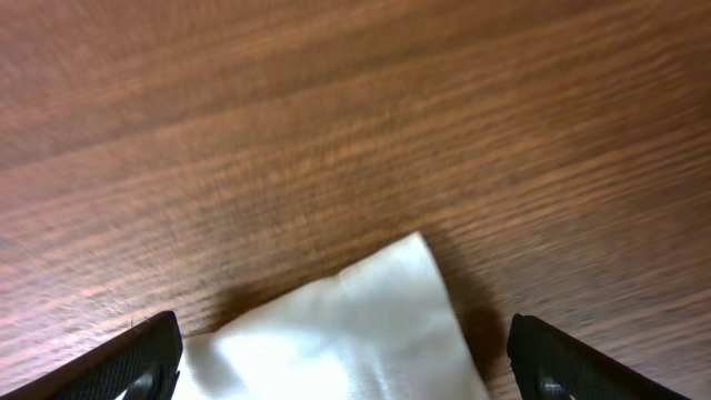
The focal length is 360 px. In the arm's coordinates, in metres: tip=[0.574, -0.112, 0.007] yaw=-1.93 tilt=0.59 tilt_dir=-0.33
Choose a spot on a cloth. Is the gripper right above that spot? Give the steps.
Cloth: pixel (353, 339)
Where the gripper would land: (352, 323)
Error right in the image ≈ 0.000 m
Error up in the image ≈ -0.004 m
Image right, in the arm's axes = (cos(yaw), sin(yaw)) = (cos(-1.93), sin(-1.93)) = (-0.352, -0.936)
Image up, in the arm's axes = (-sin(yaw), cos(yaw)) = (0.936, -0.352)
Move = error right × image right + error up × image up = 0.000 × (-0.352, -0.936) + (-0.004) × (0.936, -0.352) = (-0.004, 0.001) m
Goal = tip + move = (0.574, -0.112) + (-0.004, 0.001) = (0.570, -0.111) m
Length of the move = √((-0.004)² + 0.001²) = 0.004 m
Lined up (within 0.02 m)? 0.004 < 0.02, so yes
